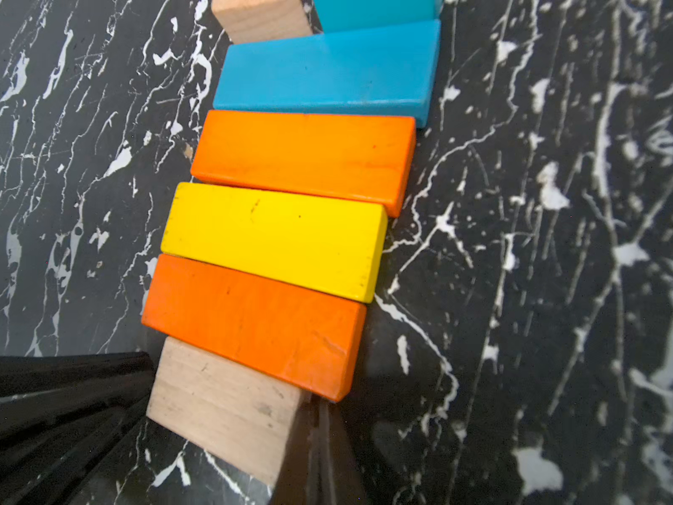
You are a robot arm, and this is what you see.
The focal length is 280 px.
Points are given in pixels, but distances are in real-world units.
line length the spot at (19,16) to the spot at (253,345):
14.2 inches
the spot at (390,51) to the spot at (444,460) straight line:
4.9 inches
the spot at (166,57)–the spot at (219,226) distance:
5.0 inches
